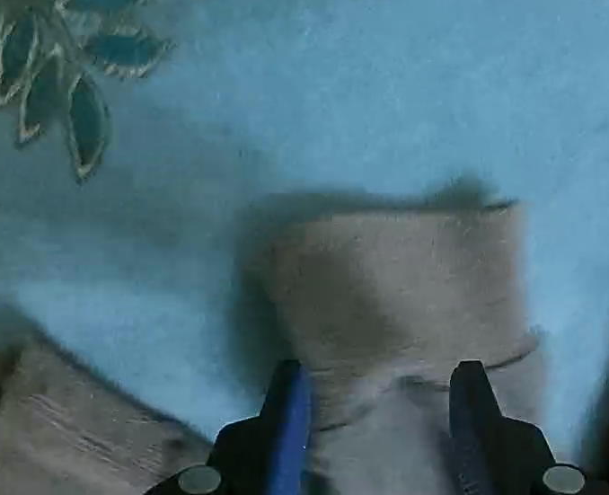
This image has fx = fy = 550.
Depth to the pant leg at pixel 405,284, please. In cm, please.
=> 18.5
Is the separation between the bed at pixel 288,23 and the camera under 30 cm?
=> yes
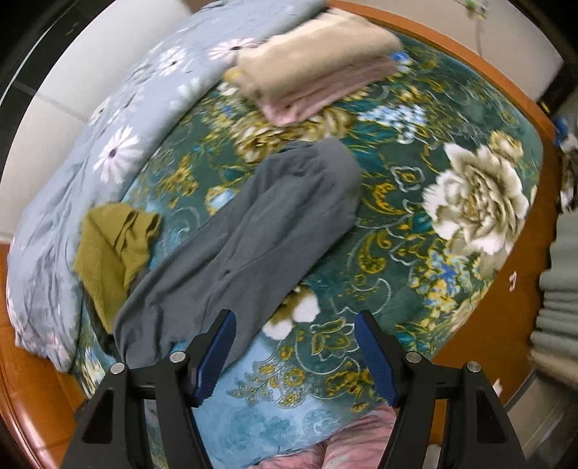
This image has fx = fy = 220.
Depth to the spot at pixel 285,360, please. In cm, please.
=> 33.1
Is the separation between the flowered bedspread at pixel 415,253 and the camera under 62 cm?
=> yes
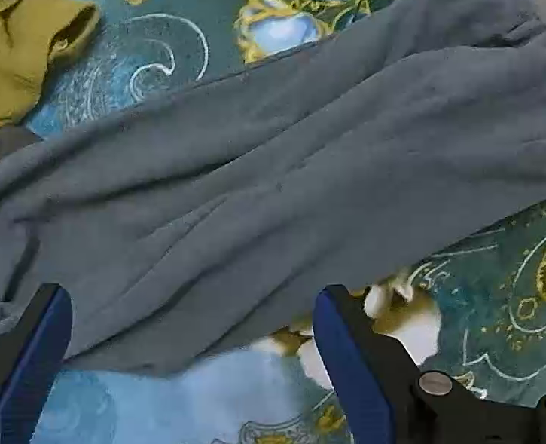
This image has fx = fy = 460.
Depth to the spot at pixel 178,227, please. In cm, please.
=> 34.8
Is the separation between the spot at pixel 420,407 and the camera under 4 cm?
=> no
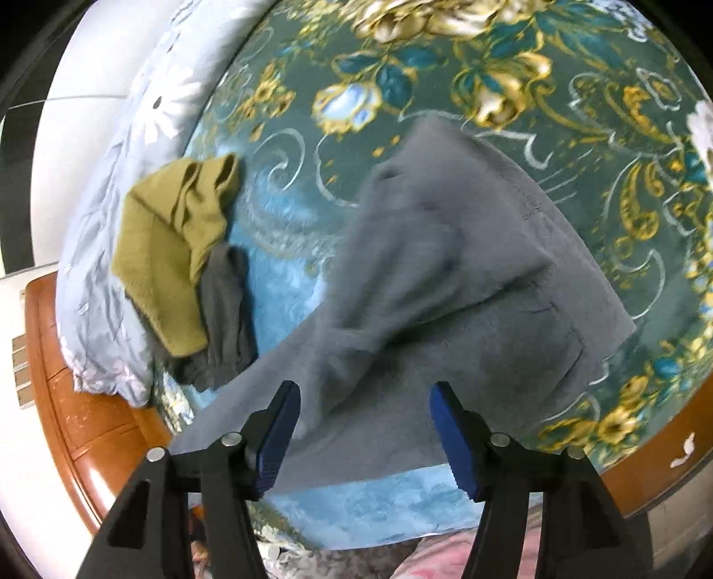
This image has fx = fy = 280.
Depth to the grey garment at pixel 445,276, please. In cm, please.
=> 18.3
Is the separation between the spot at pixel 178,377 and the camera under 20 cm?
=> no
